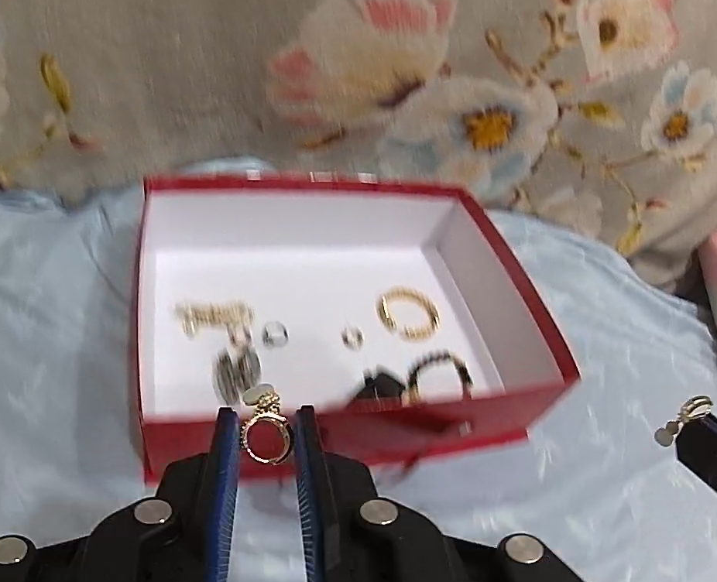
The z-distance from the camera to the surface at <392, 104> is 0.486 m.
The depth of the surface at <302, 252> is 0.496 m.
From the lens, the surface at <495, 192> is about 0.625 m away.
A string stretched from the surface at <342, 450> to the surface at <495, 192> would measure 0.440 m.
